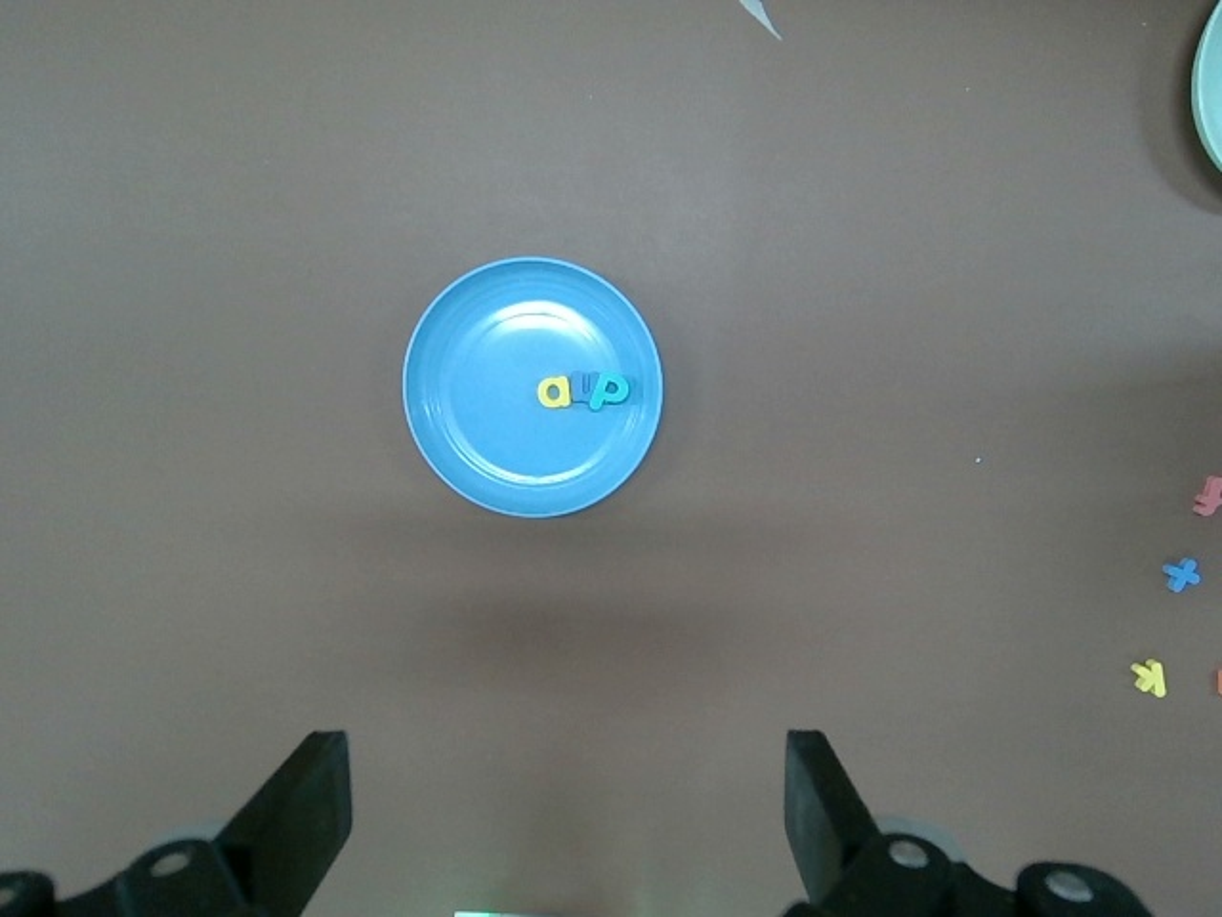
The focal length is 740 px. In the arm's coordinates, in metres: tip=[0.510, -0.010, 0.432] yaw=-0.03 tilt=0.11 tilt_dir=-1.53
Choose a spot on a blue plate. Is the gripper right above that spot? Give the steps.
Blue plate: at (531, 367)
Where the gripper would land: (599, 439)
Error right in the picture ≈ -0.052 m
Error up in the picture ≈ 0.057 m
Picture right, in the arm's axes = (cos(yaw), sin(yaw)) = (cos(-0.03), sin(-0.03)) = (1.000, -0.030)
Picture up, in the arm's axes = (-sin(yaw), cos(yaw)) = (0.030, 1.000)
Move = error right × picture right + error up × picture up = -0.052 × (1.000, -0.030) + 0.057 × (0.030, 1.000) = (-0.050, 0.059) m
Goal = tip + move = (0.510, -0.010) + (-0.050, 0.059) = (0.460, 0.049) m
Distance to move = √((-0.050)² + 0.059²) = 0.077 m
Lined up (within 0.02 m)? 0.077 ≥ 0.02, so no
